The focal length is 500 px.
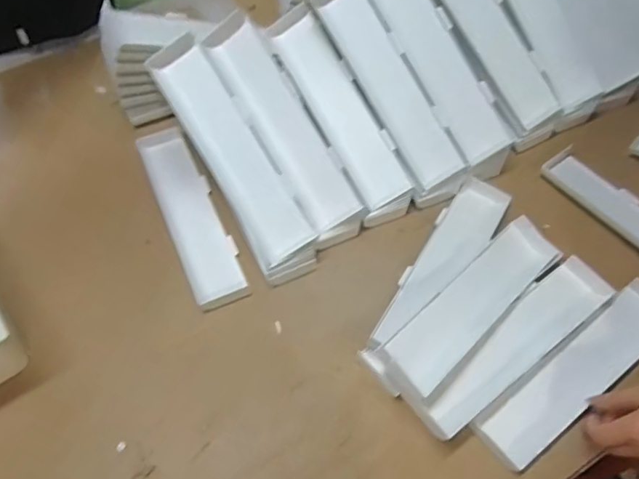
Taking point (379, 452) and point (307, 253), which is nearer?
point (379, 452)

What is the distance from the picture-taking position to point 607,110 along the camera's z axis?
2.976 ft

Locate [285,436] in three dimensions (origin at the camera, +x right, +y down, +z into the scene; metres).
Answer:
(-0.043, 0.248, 0.613)

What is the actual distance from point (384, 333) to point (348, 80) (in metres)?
0.39

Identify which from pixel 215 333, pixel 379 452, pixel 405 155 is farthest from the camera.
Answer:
pixel 405 155

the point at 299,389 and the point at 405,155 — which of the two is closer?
the point at 299,389

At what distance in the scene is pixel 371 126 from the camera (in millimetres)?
775

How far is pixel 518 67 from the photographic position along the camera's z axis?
2.727ft

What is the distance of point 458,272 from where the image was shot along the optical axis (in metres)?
0.70

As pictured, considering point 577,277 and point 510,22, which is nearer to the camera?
point 577,277

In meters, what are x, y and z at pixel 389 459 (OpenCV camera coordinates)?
(0.085, 0.268, 0.595)

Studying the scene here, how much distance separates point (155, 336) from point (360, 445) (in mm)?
301

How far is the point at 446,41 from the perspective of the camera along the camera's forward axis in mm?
776

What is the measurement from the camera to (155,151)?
808 mm

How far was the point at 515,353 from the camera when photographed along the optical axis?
65.8 cm

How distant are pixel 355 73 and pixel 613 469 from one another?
106.3cm

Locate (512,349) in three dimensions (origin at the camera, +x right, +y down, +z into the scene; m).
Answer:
(0.255, 0.147, 0.662)

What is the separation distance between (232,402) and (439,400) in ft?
0.85

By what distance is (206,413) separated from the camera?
24.48 inches

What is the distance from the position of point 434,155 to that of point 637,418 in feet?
1.42

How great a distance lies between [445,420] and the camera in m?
0.58

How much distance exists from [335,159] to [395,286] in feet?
0.67

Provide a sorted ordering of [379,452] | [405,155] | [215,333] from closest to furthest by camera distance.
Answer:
1. [379,452]
2. [215,333]
3. [405,155]
